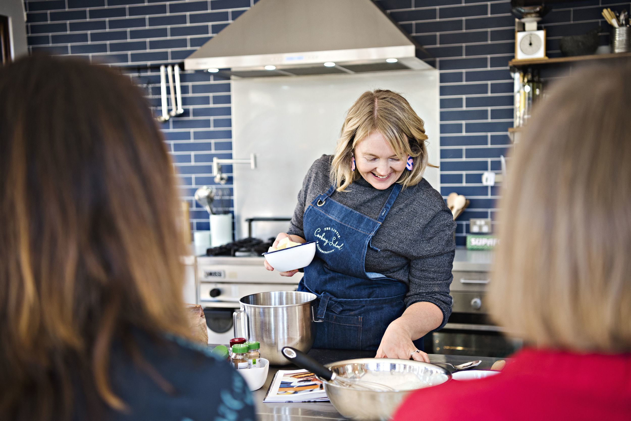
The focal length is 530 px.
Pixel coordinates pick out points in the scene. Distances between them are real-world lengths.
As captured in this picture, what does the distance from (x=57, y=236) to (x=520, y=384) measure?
51 cm

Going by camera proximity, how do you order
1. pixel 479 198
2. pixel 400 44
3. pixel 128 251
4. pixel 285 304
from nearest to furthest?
1. pixel 128 251
2. pixel 285 304
3. pixel 400 44
4. pixel 479 198

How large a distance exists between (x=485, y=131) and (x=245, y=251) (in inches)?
65.8

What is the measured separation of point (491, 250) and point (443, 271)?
60.5 inches

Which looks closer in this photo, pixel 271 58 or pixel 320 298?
pixel 320 298

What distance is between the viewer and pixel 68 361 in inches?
21.5

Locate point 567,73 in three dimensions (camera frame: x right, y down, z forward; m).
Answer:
(1.51, -0.82, 3.19)

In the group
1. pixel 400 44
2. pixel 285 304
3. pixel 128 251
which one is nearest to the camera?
pixel 128 251

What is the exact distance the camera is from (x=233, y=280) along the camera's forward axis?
126 inches

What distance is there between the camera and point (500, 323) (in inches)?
26.7

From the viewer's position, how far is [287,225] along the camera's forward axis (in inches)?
147

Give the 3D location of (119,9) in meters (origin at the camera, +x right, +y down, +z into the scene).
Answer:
(-1.42, -1.46, 3.87)

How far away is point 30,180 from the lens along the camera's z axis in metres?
0.54

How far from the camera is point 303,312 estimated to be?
4.71 ft

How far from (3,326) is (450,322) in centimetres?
262

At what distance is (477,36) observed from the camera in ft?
10.9

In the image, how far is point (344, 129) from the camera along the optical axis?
1.90 meters

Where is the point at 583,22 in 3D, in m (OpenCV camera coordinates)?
(1.59, -1.11, 3.17)

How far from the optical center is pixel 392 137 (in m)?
1.78

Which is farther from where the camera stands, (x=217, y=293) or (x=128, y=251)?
(x=217, y=293)

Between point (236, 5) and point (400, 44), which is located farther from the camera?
point (236, 5)

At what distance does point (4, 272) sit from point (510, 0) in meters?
3.23

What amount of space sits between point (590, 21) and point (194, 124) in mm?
2627
